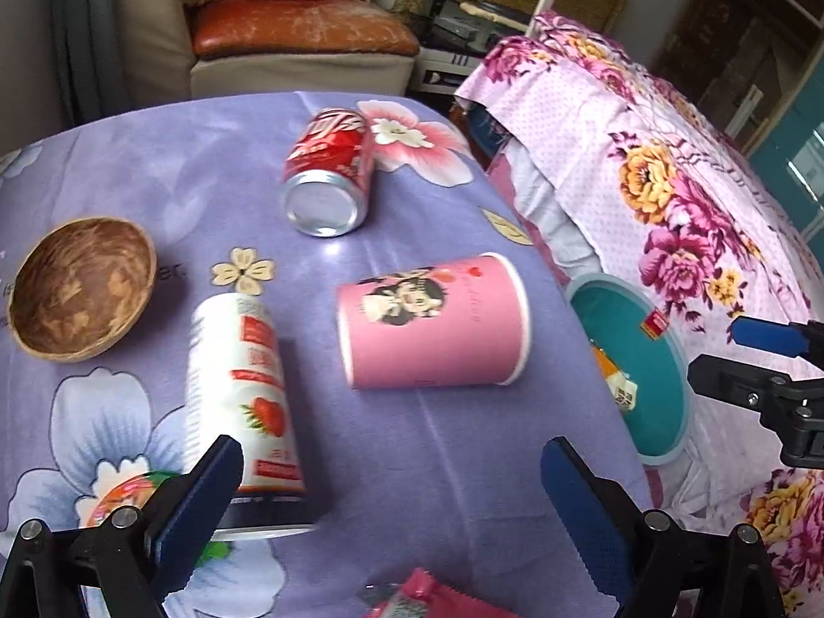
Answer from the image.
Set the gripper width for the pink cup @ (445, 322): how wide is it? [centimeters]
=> 5.7
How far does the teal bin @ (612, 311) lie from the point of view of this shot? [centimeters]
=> 43.6
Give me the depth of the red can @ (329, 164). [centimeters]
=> 21.0
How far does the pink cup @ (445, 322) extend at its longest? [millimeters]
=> 89
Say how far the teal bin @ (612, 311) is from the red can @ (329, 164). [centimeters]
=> 40.8
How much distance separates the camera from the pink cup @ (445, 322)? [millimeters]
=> 167
